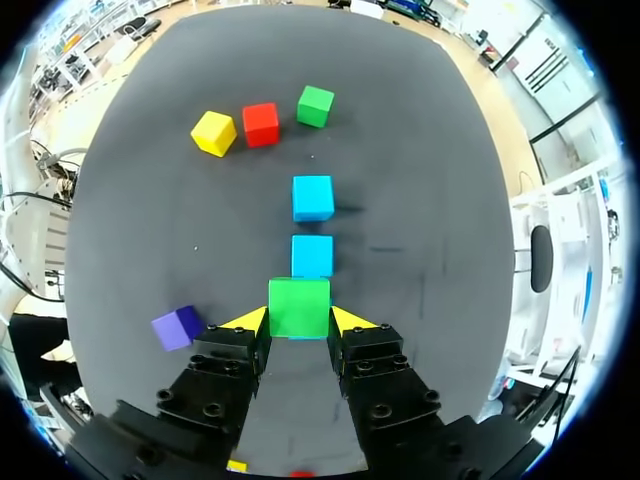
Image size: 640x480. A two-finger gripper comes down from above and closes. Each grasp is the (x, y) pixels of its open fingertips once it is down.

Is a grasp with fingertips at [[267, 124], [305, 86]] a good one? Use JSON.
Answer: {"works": false, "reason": "slips"}

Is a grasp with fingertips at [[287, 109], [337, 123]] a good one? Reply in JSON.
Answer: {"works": true}

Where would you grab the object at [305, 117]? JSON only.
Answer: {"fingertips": [[290, 106], [338, 117]]}

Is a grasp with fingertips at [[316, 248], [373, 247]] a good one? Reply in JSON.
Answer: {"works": false, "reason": "misses"}

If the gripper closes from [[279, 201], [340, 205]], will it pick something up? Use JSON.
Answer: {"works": true}

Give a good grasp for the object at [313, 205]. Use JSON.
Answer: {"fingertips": [[280, 202], [339, 203]]}

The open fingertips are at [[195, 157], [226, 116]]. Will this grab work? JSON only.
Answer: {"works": true}

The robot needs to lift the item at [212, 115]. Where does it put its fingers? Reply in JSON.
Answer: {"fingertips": [[191, 138], [228, 159]]}

